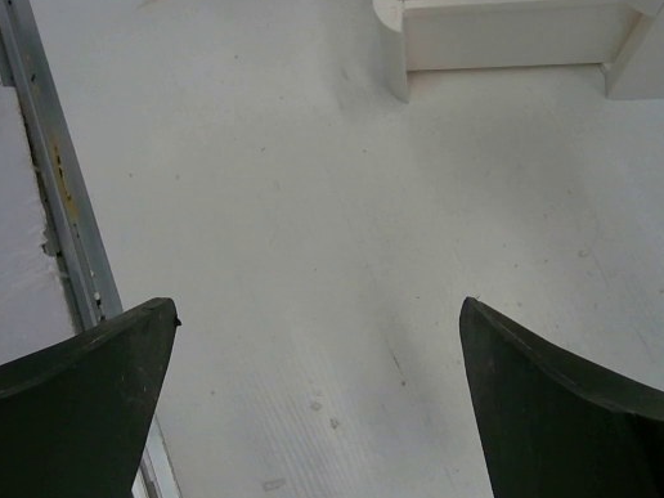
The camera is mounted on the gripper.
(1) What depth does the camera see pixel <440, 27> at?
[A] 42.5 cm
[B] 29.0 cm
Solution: B
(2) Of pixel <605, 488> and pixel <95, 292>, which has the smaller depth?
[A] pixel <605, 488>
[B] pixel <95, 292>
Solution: A
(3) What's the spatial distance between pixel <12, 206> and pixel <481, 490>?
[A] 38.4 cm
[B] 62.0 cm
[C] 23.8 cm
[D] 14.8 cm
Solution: A
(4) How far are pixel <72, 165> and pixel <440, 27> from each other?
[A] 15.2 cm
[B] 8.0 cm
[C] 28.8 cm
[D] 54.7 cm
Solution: C
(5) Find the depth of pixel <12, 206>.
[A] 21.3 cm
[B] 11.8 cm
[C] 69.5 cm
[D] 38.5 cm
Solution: D
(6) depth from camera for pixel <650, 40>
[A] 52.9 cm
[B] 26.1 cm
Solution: B
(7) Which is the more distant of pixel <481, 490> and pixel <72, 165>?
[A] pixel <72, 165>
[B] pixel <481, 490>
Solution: A
